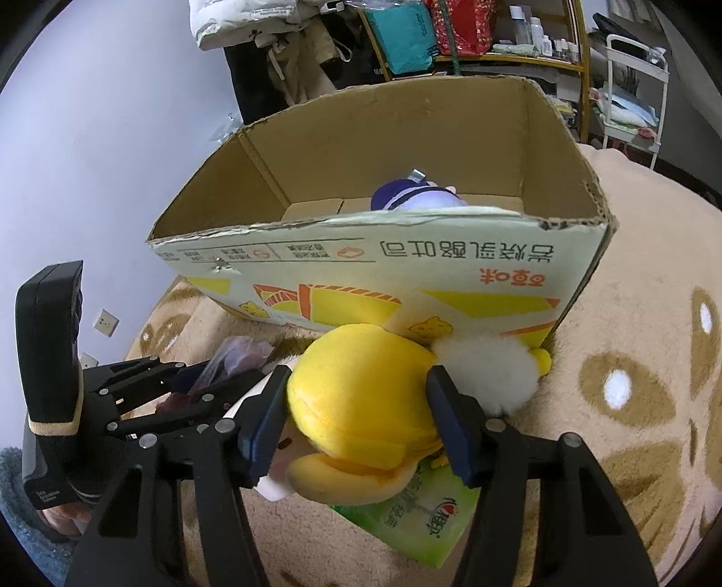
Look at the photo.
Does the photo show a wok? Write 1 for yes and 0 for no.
0
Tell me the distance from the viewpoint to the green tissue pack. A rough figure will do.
The camera is 10 centimeters from the green tissue pack.
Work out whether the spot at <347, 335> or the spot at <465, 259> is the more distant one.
The spot at <347, 335> is deeper.
